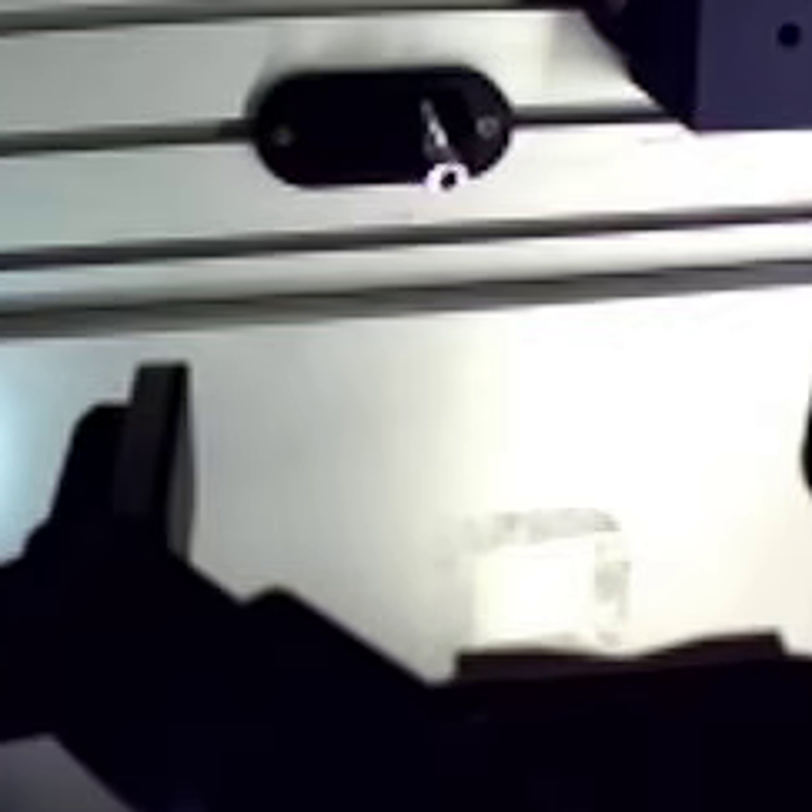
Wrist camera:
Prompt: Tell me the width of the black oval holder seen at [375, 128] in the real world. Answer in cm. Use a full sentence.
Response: The width of the black oval holder seen at [375, 128] is 4.6cm.

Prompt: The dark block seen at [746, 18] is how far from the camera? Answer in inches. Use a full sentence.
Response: The z-distance from the camera to the dark block seen at [746, 18] is 17.2in.

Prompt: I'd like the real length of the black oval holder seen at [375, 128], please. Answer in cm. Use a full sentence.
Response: The estimate for the length of the black oval holder seen at [375, 128] is 10.6cm.

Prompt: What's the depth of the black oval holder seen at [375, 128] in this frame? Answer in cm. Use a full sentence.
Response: From where the picture was taken, the black oval holder seen at [375, 128] is about 49.9cm away.

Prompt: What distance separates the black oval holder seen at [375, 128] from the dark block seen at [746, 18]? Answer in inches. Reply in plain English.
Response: Straight-line distance, the black oval holder seen at [375, 128] to the dark block seen at [746, 18]: 5.9in.

